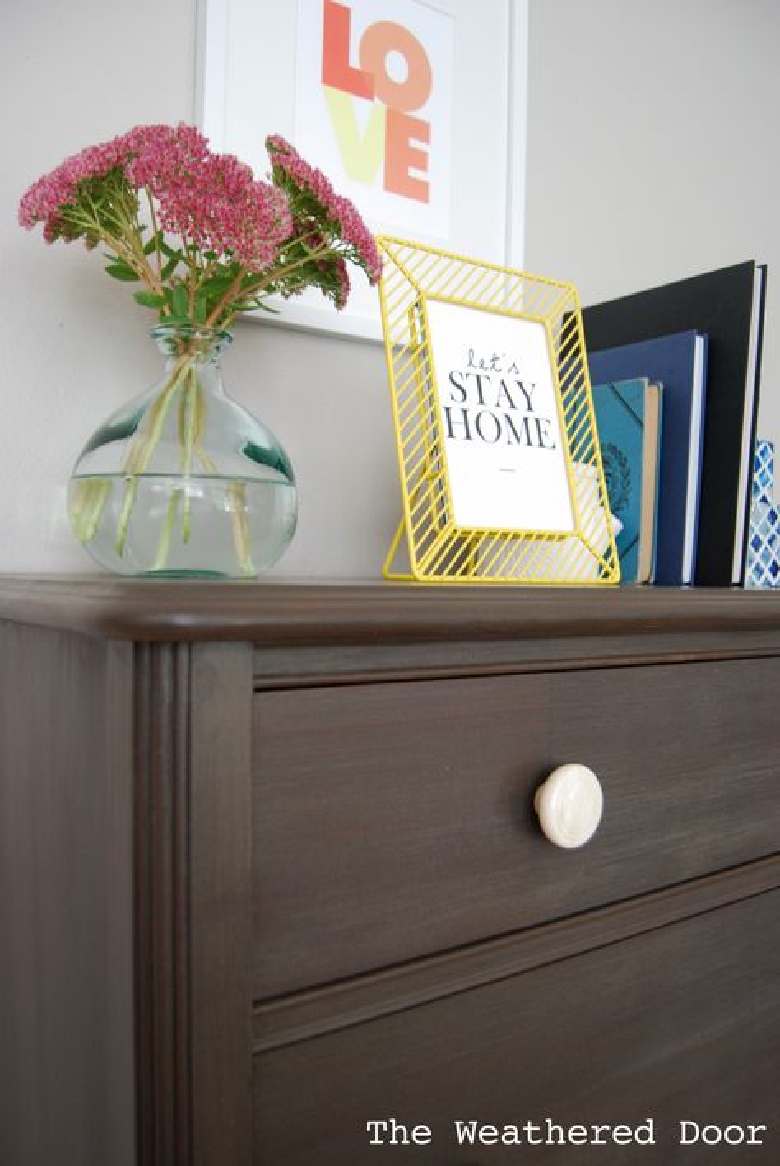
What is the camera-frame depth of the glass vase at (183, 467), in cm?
71.9
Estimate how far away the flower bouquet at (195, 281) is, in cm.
71.8
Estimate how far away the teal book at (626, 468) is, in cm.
95.1
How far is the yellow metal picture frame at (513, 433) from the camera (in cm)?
85.4
